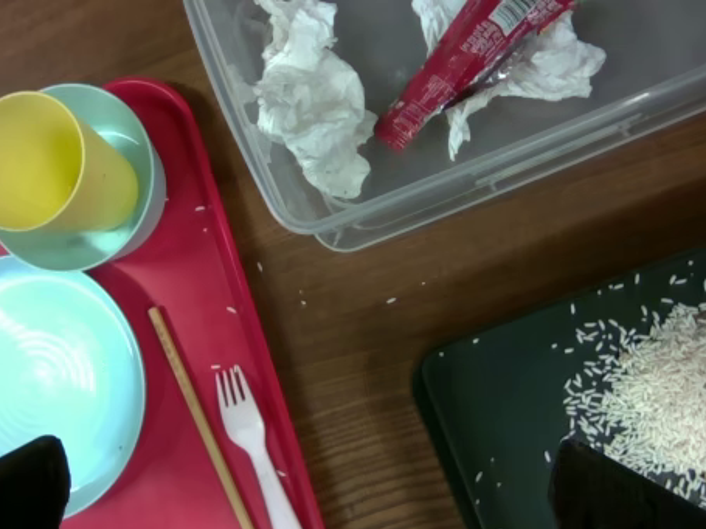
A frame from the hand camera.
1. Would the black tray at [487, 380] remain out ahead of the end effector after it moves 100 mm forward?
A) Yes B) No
A
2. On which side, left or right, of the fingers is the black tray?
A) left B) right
B
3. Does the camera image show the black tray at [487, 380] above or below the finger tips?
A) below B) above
B
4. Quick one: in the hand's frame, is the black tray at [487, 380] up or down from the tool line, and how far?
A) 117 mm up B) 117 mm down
B
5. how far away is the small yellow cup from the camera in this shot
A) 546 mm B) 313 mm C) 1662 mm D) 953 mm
B
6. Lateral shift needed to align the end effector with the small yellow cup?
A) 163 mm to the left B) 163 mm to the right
A
